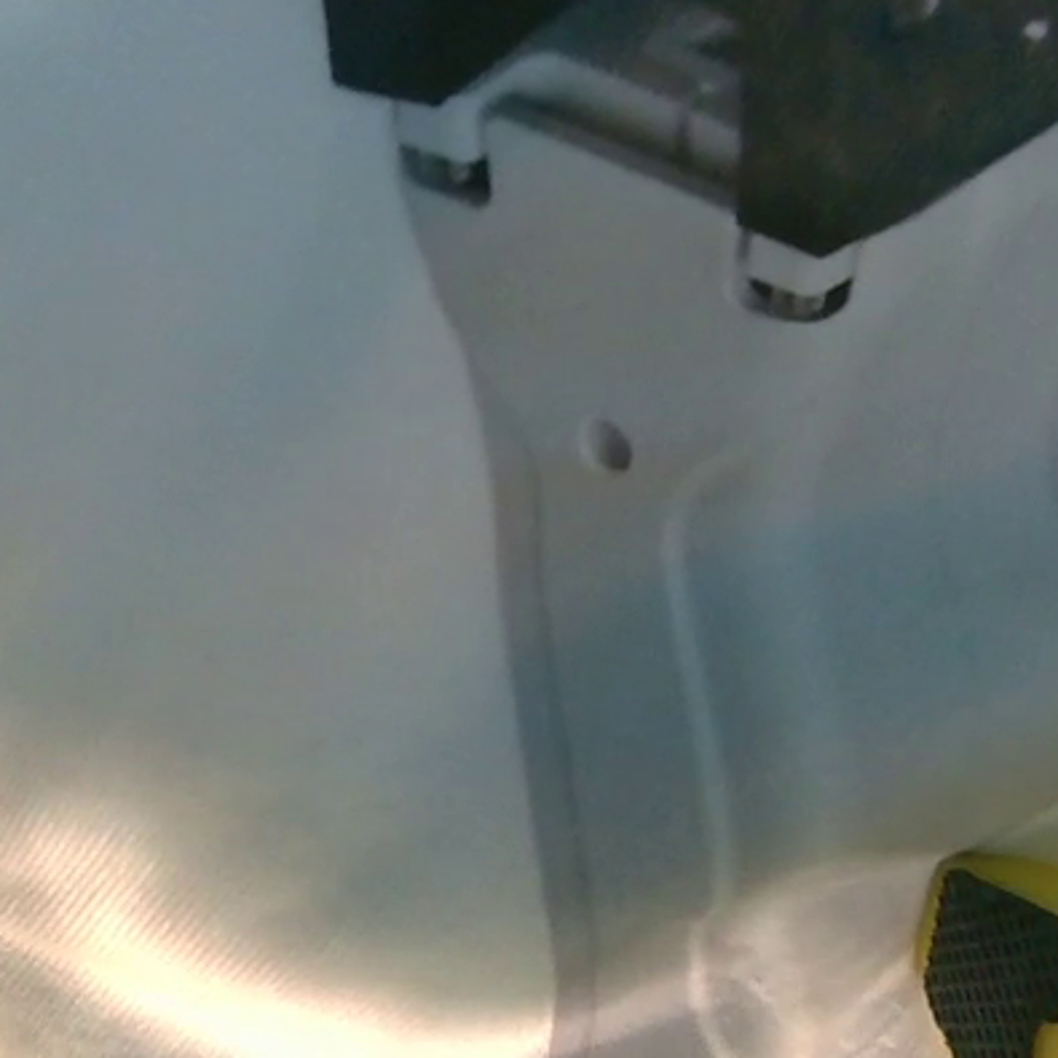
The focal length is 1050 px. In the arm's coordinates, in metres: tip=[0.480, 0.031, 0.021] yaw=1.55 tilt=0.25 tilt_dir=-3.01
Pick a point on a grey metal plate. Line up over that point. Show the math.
Grey metal plate: pixel (794, 657)
Going straight down, the gripper lands at: (405, 903)
Error right in the image ≈ 0.031 m
Error up in the image ≈ 0.026 m
Image right, in the arm's axes = (cos(yaw), sin(yaw)) = (cos(1.55), sin(1.55)) = (0.021, 1.000)
Image up, in the arm's axes = (-sin(yaw), cos(yaw)) = (-1.000, 0.021)
Move = error right × image right + error up × image up = 0.031 × (0.021, 1.000) + 0.026 × (-1.000, 0.021) = (-0.025, 0.032) m
Goal = tip + move = (0.480, 0.031) + (-0.025, 0.032) = (0.455, 0.063) m
Distance to move = √((-0.025)² + 0.032²) = 0.041 m
Lined up already (within 0.02 m)? 0.041 ≥ 0.02, so no
